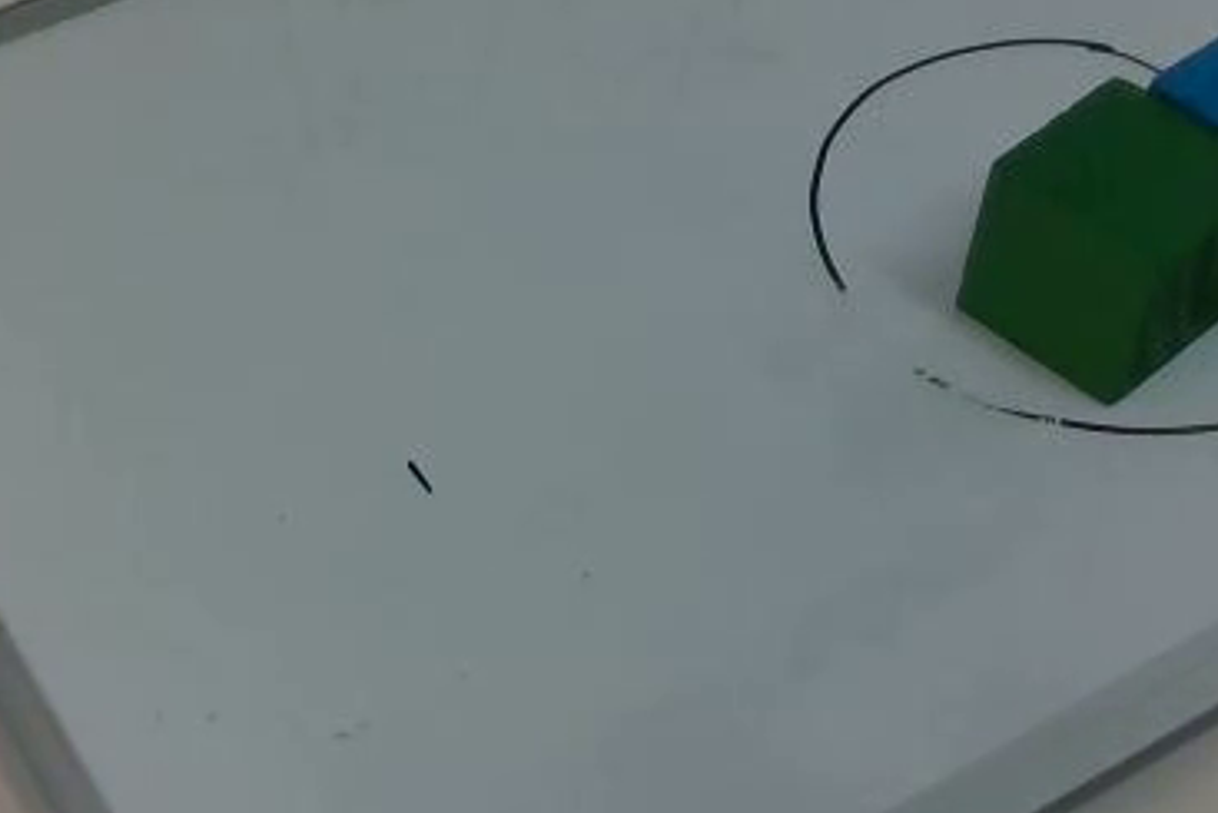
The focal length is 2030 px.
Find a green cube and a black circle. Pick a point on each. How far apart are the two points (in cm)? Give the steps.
Green cube: pixel (1123, 217), depth ~ 48.4 cm
Black circle: pixel (990, 48), depth ~ 60.3 cm
Gap in the image plane ~ 6.8 cm
Depth gap = 60.3 - 48.4 = 11.9 cm
Total distance = sqrt(gap in the image plane**2 + depth gap**2) = sqrt(6.8**2 + 11.9**2) = 13.7 cm
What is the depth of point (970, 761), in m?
0.447
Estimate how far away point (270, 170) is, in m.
0.584
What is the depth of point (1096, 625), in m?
0.469
